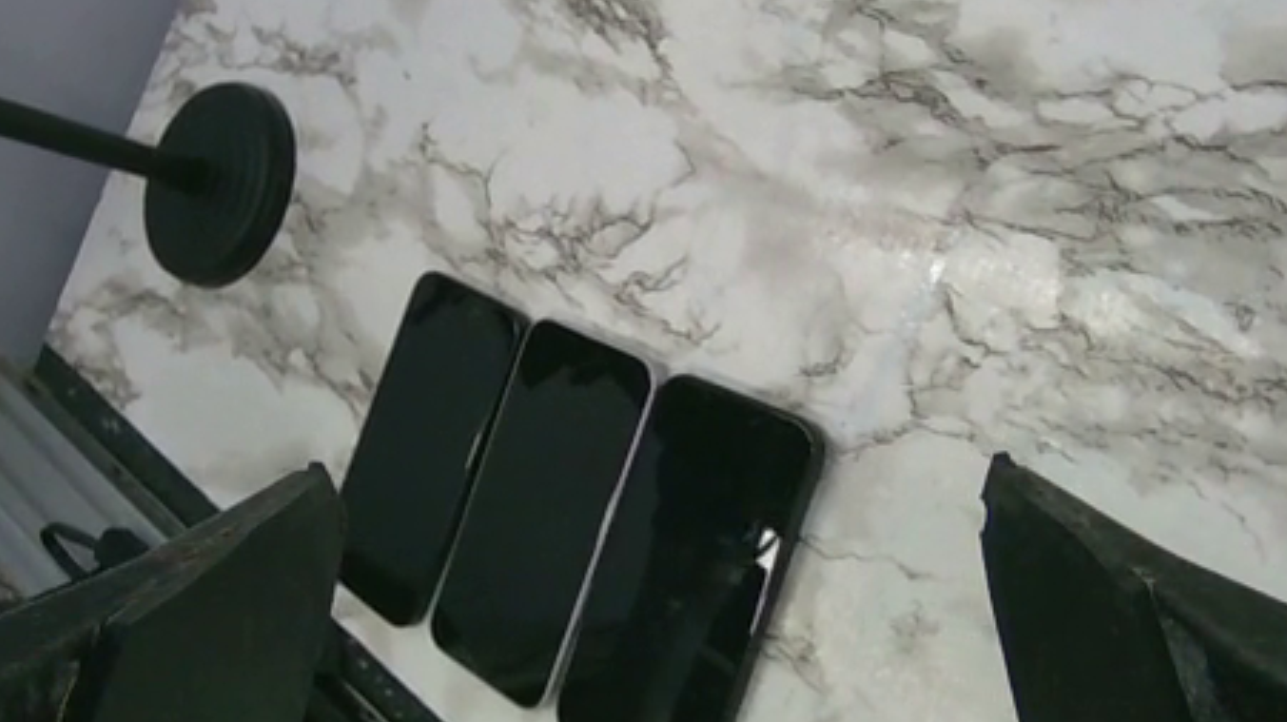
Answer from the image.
Operator: Need the phone @ (577,395)'s length.
Robot: 5.6 inches or so.
Operator: How far away from the viewer does the black round disc sit?
Robot: It's roughly 22.9 inches from the lens.
Operator: From where this photo was taken, how far away is the phone @ (577,395)?
Robot: 17.4 inches from the camera.
